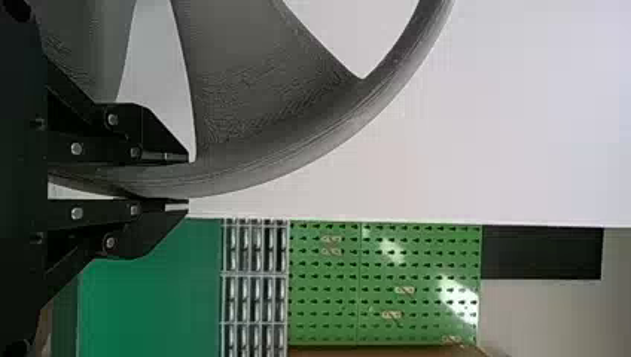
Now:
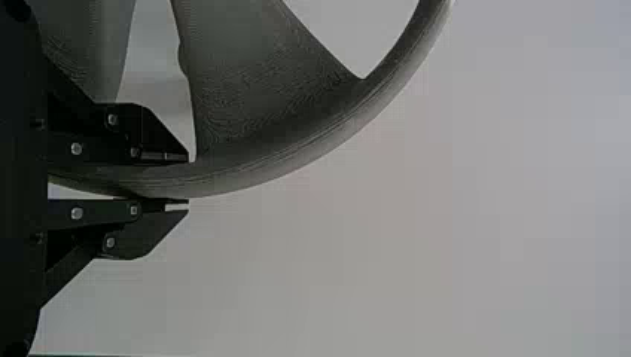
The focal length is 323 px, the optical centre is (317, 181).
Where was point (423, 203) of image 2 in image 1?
[431, 73]
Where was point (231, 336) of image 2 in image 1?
[255, 196]
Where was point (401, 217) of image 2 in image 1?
[409, 88]
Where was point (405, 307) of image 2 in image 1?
[413, 169]
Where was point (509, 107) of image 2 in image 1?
out of view
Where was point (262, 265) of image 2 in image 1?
hidden
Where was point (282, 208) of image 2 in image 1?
hidden
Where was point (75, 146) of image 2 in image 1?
on the gripper
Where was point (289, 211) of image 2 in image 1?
hidden
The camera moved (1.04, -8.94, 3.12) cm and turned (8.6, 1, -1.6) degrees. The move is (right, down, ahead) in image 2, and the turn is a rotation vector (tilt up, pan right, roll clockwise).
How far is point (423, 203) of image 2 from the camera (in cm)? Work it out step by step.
Match in image 1: (431, 73)
Lens distortion: small
With the camera's turn undone = (431, 73) rotated by (-8.6, -1, 1.6) degrees = (423, 128)
Shift in y = 128 - 203 = -75 px
Pixels from centre = 128 - 181 = -53 px
Depth = (focal length · move down - pixels from centre · move ahead) / shift = (323 · (-8.94) - (-53) · 3.12) / (-75) = (-2887.62 - (-165.36)) / (-75) = -2722.26 / (-75) = 36.3 cm
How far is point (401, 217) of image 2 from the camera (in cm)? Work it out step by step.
Match in image 1: (409, 88)
Lens distortion: small
With the camera's turn undone = (409, 88) rotated by (-8.6, -1, 1.6) degrees = (402, 141)
Shift in y = 141 - 217 = -76 px
Pixels from centre = 141 - 181 = -40 px
Depth = (focal length · move down - pixels from centre · move ahead) / shift = (323 · (-8.94) - (-40) · 3.12) / (-76) = (-2887.62 - (-124.8)) / (-76) = -2762.82 / (-76) = 36.4 cm
